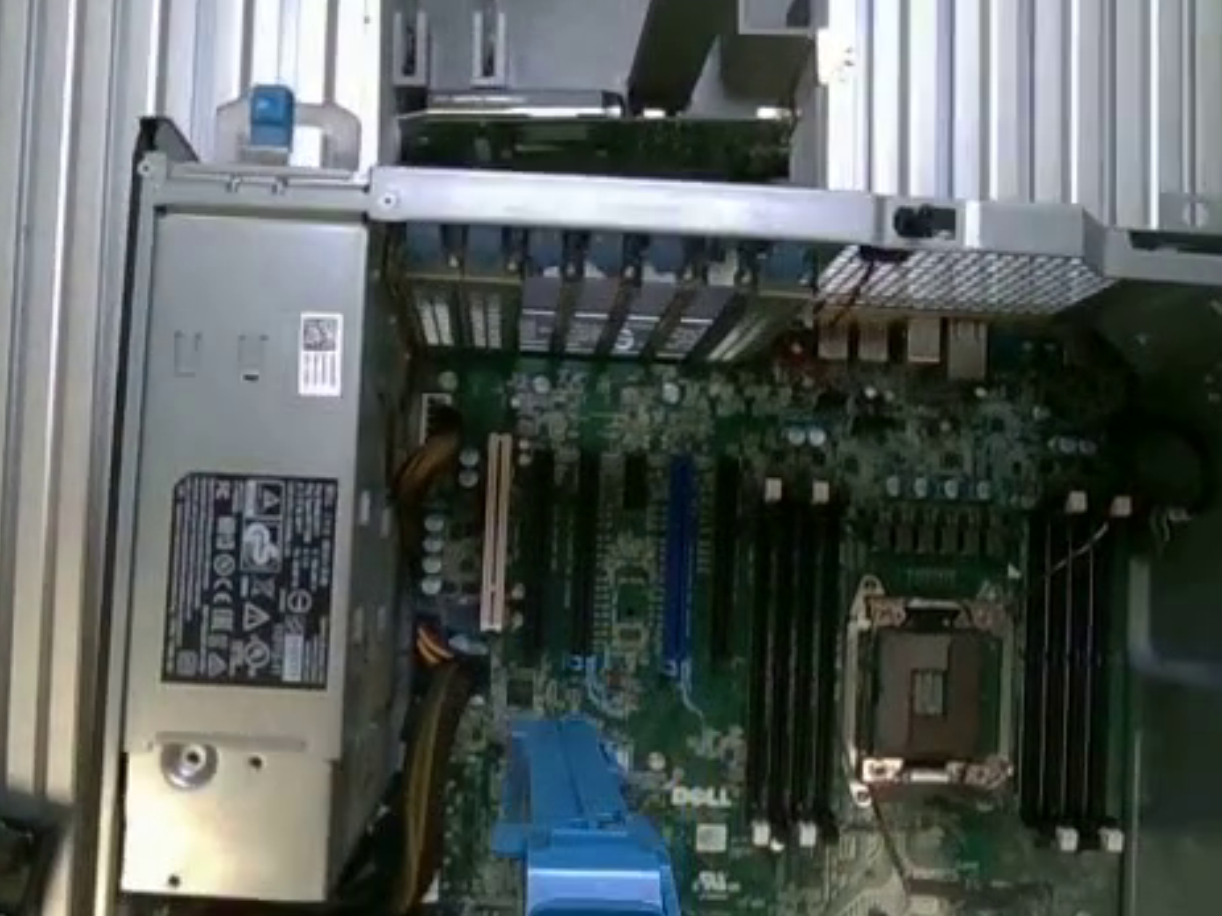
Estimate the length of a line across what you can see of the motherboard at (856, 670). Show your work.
True size ≈ 31.6 cm
Edge pixels: (427, 659), (1126, 677)
Size in the image = sqrt((1126 - 427)^2 + (677 - 659)^2) = 699 px
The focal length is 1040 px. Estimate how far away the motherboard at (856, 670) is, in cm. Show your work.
Depth = focal length * true size / size in the image = 1040 * 31.6 / 699 = 47.0 cm
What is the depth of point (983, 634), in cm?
46.7
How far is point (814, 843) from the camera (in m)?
0.45
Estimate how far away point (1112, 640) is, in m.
0.47
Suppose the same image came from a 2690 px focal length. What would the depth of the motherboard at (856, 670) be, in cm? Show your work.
Depth = focal length * true size / size in the image = 2690 * 31.6 / 699 = 121.6 cm
